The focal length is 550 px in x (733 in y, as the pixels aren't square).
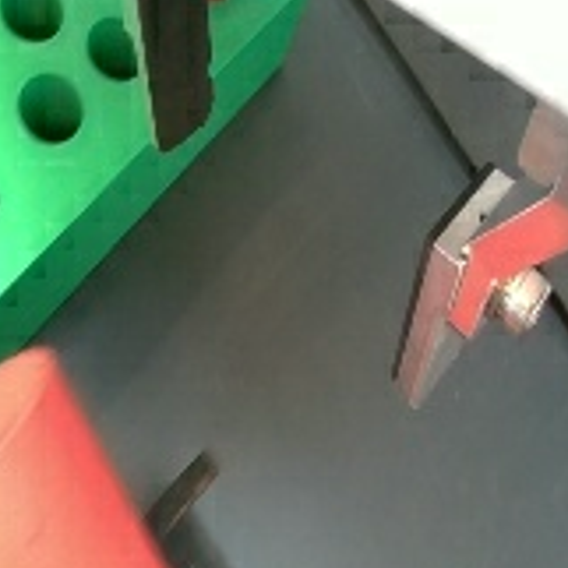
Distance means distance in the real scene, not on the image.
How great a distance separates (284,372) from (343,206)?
7.6 cm

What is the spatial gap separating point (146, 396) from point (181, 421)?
0.017 metres

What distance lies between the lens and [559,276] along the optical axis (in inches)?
12.04

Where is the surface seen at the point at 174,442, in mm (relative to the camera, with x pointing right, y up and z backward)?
(-46, -50, -225)

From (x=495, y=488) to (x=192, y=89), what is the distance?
0.207 metres

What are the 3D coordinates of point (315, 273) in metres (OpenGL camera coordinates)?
(0.015, 0.004, -0.269)

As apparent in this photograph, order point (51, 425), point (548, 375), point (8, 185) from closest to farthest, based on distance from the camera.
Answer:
point (51, 425) < point (8, 185) < point (548, 375)

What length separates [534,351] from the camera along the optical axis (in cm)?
30.0

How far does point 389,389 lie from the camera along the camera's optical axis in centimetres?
26.5

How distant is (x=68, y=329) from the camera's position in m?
0.224

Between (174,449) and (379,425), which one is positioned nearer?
(174,449)

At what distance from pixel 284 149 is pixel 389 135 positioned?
6.4 centimetres

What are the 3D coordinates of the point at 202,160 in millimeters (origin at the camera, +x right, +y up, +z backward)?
(-39, 44, -265)

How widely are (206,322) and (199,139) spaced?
62 mm

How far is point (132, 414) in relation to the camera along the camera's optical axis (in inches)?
8.77

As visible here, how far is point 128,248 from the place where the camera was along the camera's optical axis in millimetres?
242

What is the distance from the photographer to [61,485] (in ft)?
0.346

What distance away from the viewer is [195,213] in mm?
257

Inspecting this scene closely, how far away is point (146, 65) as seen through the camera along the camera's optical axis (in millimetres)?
147

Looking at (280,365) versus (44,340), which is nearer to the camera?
(44,340)

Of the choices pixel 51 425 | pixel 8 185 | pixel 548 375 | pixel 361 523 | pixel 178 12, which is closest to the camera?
pixel 51 425

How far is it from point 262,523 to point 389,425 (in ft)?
0.236

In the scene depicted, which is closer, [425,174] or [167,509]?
[167,509]
